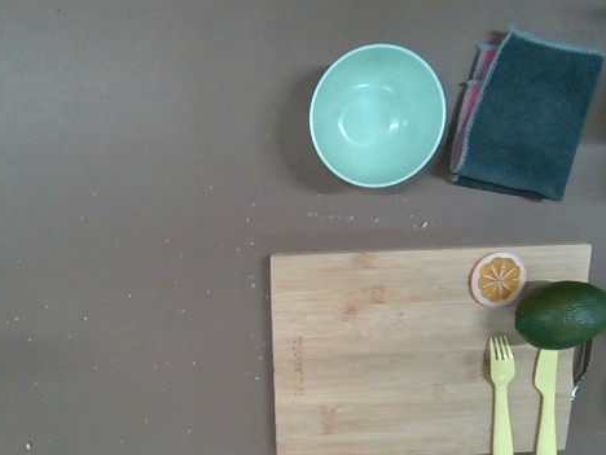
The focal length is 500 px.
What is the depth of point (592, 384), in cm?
56.0
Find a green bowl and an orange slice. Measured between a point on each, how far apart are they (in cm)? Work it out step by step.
Green bowl: pixel (377, 108), depth ≈ 47.5 cm
Orange slice: pixel (497, 275), depth ≈ 50.9 cm
Offset in the image plane ≈ 20.5 cm
Depth offset = 50.9 - 47.5 = 3.4 cm
Total distance = √(offset in the image plane² + depth offset²) = √(20.5² + 3.4²) = 20.8 cm
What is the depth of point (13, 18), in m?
0.466
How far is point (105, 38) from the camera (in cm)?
47.0
